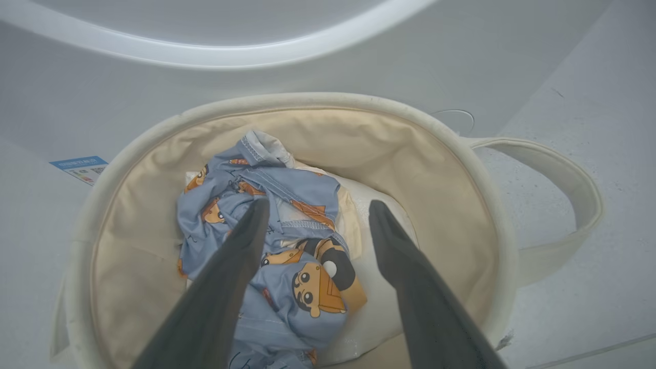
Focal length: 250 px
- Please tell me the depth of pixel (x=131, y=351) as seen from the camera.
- 0.163 meters
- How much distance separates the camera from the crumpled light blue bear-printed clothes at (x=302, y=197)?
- 0.247 meters
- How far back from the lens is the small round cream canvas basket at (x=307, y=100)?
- 0.234 meters
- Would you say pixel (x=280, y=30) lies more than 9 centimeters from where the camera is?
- yep
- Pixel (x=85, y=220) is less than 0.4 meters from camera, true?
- yep
